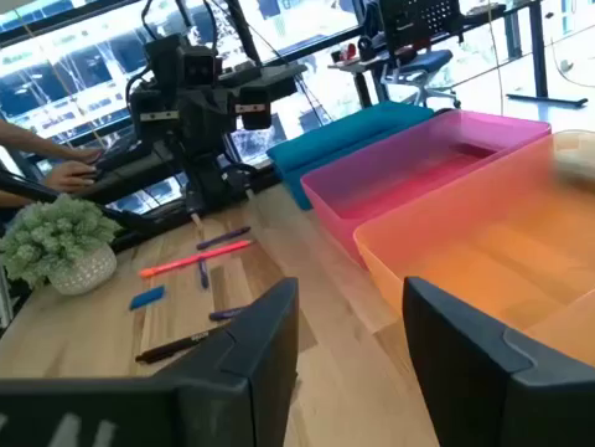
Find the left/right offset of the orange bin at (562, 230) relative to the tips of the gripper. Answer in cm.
22 right
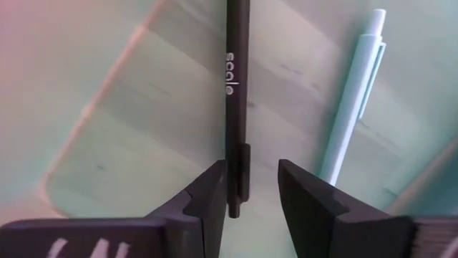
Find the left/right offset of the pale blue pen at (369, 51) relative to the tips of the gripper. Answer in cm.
5 right
